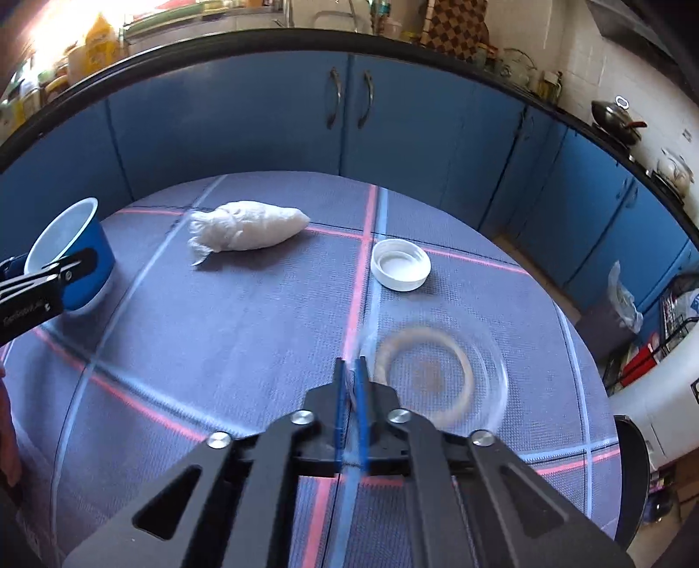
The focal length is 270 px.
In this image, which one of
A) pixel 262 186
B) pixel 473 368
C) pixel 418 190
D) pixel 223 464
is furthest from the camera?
pixel 418 190

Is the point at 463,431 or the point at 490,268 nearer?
the point at 463,431

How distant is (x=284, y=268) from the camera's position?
17.6cm

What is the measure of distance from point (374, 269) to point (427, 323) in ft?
0.16

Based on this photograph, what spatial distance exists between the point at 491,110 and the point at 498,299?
724 mm

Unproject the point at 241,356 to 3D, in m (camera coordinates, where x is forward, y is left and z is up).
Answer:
(0.134, 0.058, -0.032)

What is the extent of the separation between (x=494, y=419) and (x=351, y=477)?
0.08m

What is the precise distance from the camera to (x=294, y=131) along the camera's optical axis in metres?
0.37

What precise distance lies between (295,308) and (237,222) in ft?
0.24

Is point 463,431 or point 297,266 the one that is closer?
point 463,431

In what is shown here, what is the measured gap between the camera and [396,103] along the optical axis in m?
0.42

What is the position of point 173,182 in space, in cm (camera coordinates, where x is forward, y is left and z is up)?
(31.6, 26.6, 17.3)

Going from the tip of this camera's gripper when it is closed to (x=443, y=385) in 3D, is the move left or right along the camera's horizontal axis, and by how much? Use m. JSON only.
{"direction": "right", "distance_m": 0.050}

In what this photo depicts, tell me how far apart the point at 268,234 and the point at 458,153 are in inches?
26.74

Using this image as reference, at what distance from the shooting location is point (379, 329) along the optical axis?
154 mm

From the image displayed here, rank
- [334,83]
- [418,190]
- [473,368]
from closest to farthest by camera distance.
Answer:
[473,368], [334,83], [418,190]

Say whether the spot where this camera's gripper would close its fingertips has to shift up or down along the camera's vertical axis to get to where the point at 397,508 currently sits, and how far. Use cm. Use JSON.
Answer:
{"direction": "down", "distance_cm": 6.0}

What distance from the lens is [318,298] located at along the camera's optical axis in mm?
164

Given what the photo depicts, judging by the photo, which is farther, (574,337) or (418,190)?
(418,190)

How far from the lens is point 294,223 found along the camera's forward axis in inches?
7.34

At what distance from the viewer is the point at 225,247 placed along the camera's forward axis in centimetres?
17.1

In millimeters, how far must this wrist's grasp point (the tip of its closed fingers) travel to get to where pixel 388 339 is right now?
32

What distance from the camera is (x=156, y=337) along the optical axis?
13.3cm

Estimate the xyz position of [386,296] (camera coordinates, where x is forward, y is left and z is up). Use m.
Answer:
(0.169, -0.024, 0.001)

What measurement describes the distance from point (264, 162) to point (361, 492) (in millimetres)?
446

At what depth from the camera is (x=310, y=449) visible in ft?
0.23

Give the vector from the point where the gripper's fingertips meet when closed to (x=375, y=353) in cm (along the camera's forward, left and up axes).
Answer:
(1.4, -1.3, 0.6)
